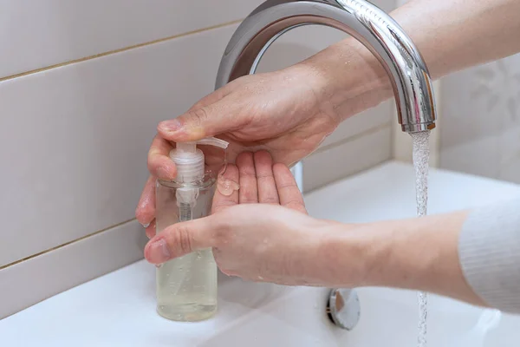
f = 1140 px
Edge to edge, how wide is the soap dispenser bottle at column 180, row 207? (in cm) 5.1 cm
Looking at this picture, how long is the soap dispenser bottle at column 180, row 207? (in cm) 15.5 cm
